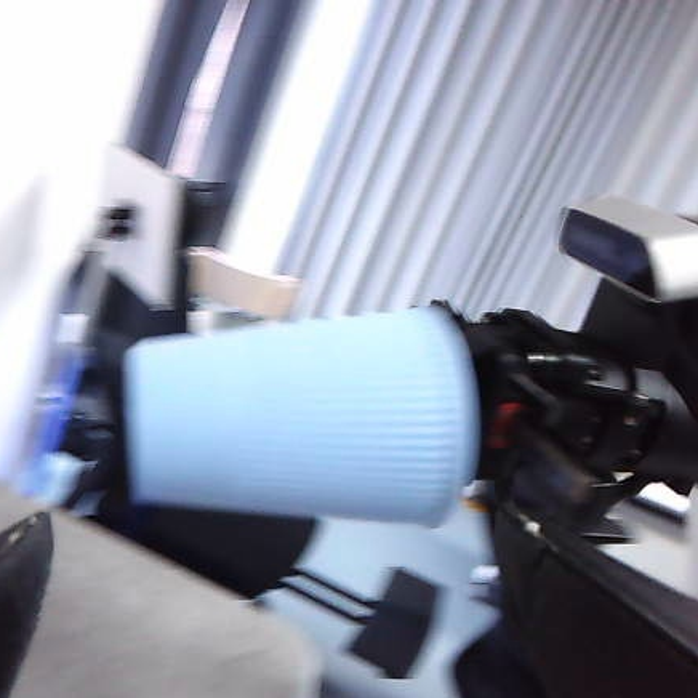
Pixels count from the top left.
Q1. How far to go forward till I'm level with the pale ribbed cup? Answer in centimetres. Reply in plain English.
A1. About 12.4 cm.

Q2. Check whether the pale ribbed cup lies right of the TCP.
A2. yes

